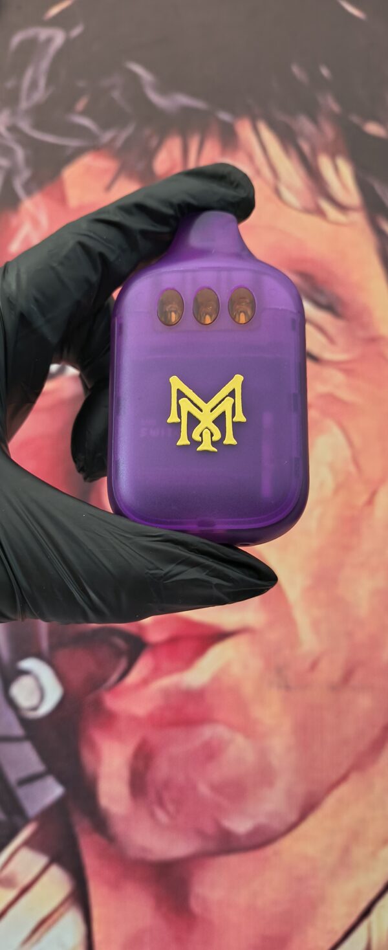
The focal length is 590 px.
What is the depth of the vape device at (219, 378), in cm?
15.3
